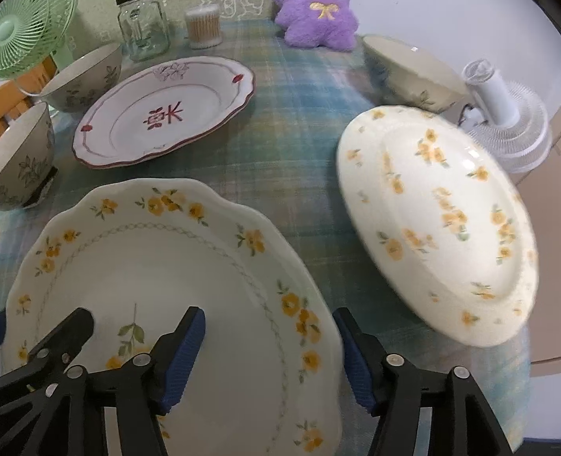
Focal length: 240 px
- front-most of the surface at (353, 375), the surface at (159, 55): surface at (353, 375)
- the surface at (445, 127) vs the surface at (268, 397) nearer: surface at (268, 397)
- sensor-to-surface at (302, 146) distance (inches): 7
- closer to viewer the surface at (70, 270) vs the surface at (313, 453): surface at (313, 453)
